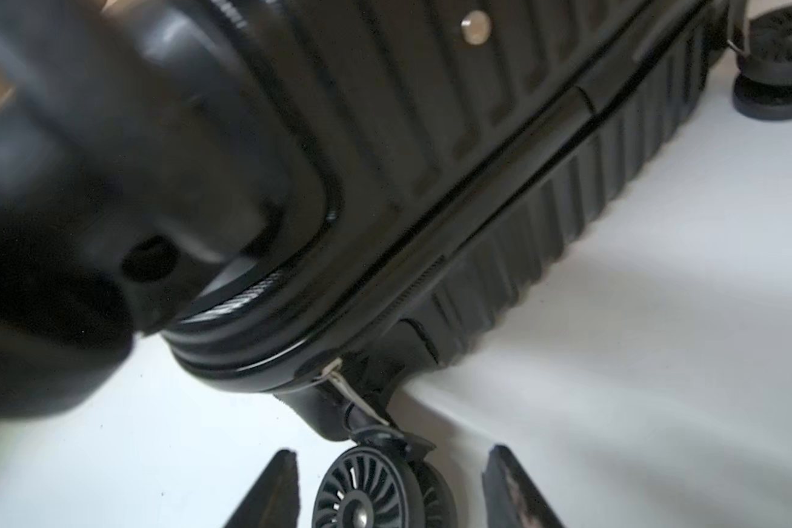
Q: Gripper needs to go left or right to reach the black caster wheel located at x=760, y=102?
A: right
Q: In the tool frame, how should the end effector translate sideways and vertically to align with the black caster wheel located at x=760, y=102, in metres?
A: 0.233 right / 0.049 up
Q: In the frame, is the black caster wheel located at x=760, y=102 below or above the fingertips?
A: above
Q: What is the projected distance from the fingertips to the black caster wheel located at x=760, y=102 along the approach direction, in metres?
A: 0.198
